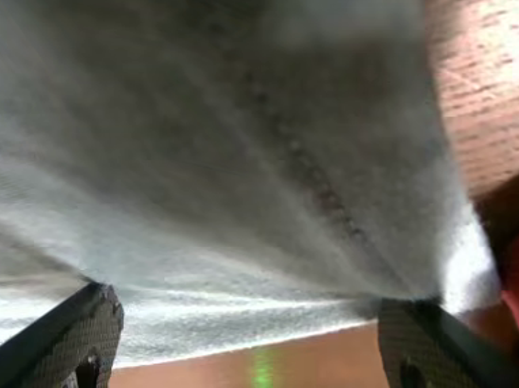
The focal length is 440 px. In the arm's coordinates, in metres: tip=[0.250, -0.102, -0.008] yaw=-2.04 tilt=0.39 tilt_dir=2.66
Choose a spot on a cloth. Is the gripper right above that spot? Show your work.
Cloth: pixel (129, 111)
Going straight down, the gripper lands at: (246, 288)
Error right in the image ≈ -0.016 m
Error up in the image ≈ 0.054 m
Image right, in the arm's axes = (cos(yaw), sin(yaw)) = (cos(-2.04), sin(-2.04)) = (-0.452, -0.892)
Image up, in the arm's axes = (-sin(yaw), cos(yaw)) = (0.892, -0.452)
Move = error right · image right + error up · image up = -0.016 · (-0.452, -0.892) + 0.054 · (0.892, -0.452) = (0.055, -0.010) m
New position = tip + move = (0.250, -0.102) + (0.055, -0.010) = (0.305, -0.112) m
Distance to move = √(0.055² + (-0.010)²) = 0.056 m
Lined up (within 0.02 m)? 0.056 ≥ 0.02, so no
